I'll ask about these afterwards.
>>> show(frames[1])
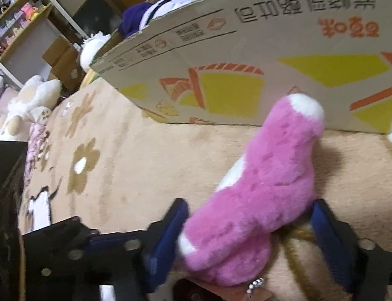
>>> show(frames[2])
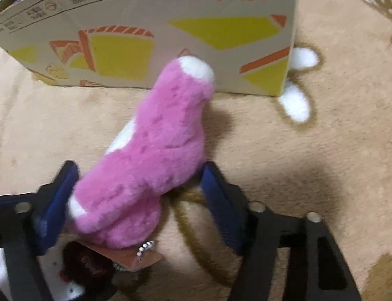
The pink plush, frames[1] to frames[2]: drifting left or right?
left
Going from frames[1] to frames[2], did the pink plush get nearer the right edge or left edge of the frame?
left edge
